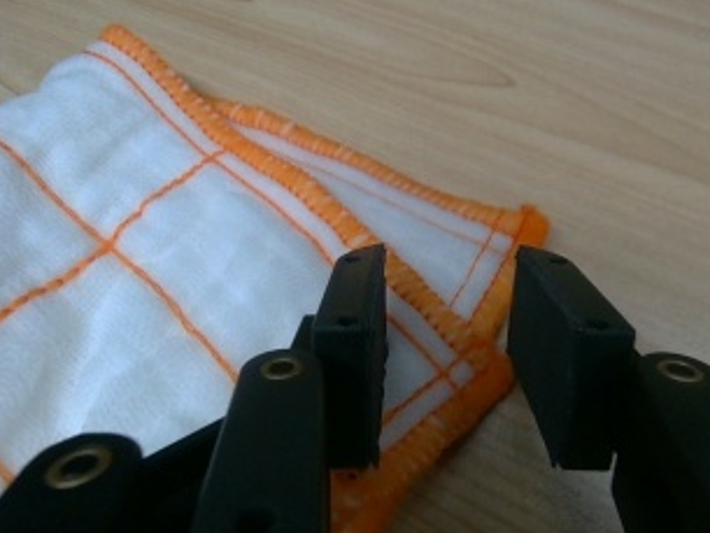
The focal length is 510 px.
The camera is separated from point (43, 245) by 12.7 cm.
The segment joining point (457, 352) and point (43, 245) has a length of 10.1 cm.
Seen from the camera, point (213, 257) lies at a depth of 10.6 cm.
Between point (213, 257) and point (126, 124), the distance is 6.1 cm.
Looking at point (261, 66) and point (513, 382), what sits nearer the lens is point (513, 382).
